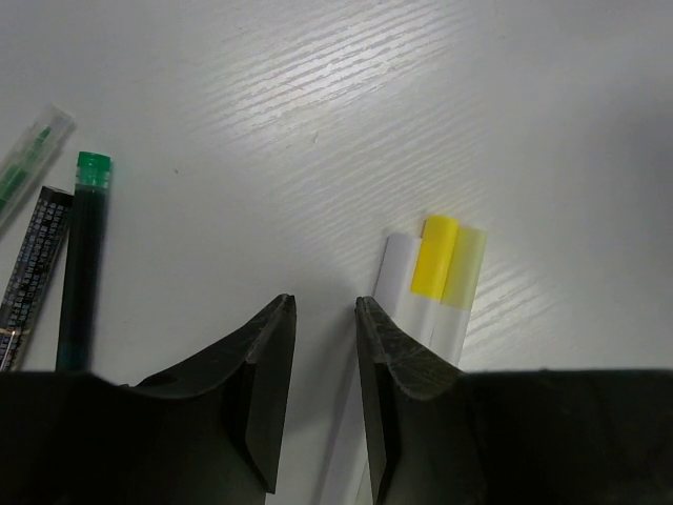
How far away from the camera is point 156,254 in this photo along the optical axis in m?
0.143

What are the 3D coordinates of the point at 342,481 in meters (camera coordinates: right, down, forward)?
(0.001, 0.086, 0.158)

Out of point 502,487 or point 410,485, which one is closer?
point 502,487

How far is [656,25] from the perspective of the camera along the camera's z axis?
0.166 metres

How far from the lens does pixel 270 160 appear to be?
0.147m

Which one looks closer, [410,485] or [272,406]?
[410,485]

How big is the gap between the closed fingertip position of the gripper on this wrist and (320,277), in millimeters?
10

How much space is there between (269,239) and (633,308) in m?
0.155

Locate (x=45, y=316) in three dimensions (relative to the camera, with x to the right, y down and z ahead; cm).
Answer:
(-10.0, 2.0, 13.9)

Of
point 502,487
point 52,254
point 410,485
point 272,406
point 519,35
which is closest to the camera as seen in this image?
point 502,487

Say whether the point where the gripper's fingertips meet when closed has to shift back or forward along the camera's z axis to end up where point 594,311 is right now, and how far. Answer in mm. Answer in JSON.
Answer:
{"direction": "forward", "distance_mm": 21}

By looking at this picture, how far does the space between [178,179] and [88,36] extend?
2.14 inches

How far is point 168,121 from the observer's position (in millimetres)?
141

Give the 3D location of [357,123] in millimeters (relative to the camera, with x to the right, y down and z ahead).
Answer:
(6, -49, 151)

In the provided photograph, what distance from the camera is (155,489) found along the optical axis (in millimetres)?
51

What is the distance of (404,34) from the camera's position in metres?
0.151

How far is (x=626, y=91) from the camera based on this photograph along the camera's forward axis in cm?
16.6

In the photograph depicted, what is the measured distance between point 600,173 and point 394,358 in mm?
137

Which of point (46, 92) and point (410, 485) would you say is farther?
point (46, 92)

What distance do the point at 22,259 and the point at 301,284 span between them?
0.091 m

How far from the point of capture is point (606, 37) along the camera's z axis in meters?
0.164

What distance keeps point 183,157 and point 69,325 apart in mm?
67

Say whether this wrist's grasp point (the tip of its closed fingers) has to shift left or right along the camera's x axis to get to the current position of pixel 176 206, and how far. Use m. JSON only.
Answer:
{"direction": "left", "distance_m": 0.051}

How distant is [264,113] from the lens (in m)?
0.146

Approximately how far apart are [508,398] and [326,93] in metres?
0.137

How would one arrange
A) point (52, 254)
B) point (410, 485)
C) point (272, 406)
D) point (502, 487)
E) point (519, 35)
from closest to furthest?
point (502, 487) → point (410, 485) → point (272, 406) → point (52, 254) → point (519, 35)

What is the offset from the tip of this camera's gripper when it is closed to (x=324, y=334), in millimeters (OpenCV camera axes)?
(0, 12, 4)
